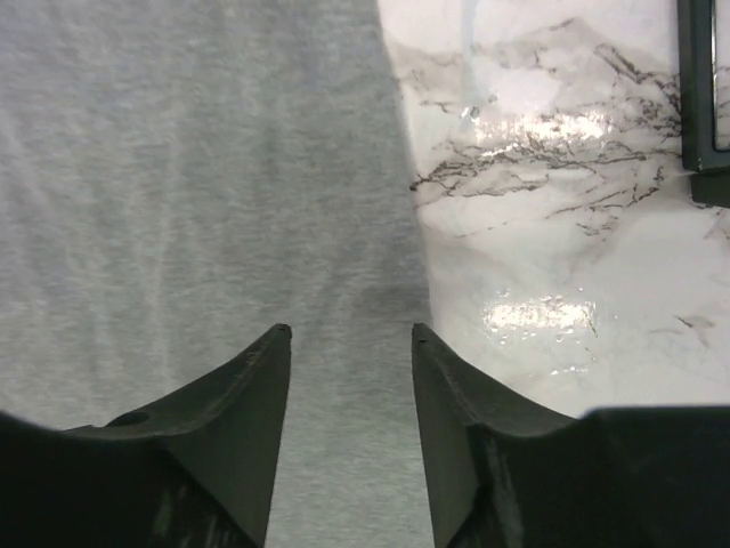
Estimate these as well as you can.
(1) what depth is the surface at (546,118) at
[a] 28.3 centimetres [b] 17.1 centimetres
Solution: [b]
(2) ok so the surface at (222,434) and the surface at (281,277), which one is further away from the camera in this shot
[a] the surface at (222,434) [b] the surface at (281,277)
Solution: [b]
(3) How much distance separates the camera from the surface at (139,127)?
[a] 9.0 centimetres [b] 81.1 centimetres [c] 39.0 centimetres [d] 18.7 centimetres
Solution: [d]
(4) Along the viewing direction, how far away is the surface at (16,160)?
[a] 5.5 centimetres [b] 20.3 centimetres [c] 2.9 centimetres [d] 10.6 centimetres
Solution: [b]
(5) I want to know how far the surface at (554,297) is from the camera.
[a] 13.1 centimetres [b] 18.8 centimetres [c] 38.5 centimetres [d] 26.9 centimetres
Solution: [b]
(6) Estimate depth: the surface at (512,160).
[a] 37.9 centimetres [b] 17.7 centimetres [c] 81.2 centimetres
Solution: [b]
(7) Estimate, in the real 3D scene, the distance from the surface at (554,297) to the surface at (546,118).
[a] 4.6 centimetres [b] 7.2 centimetres
Solution: [b]
(8) How long would a straight line from the surface at (16,160) to the surface at (512,160) be?
[a] 22.0 centimetres [b] 12.8 centimetres
Solution: [a]
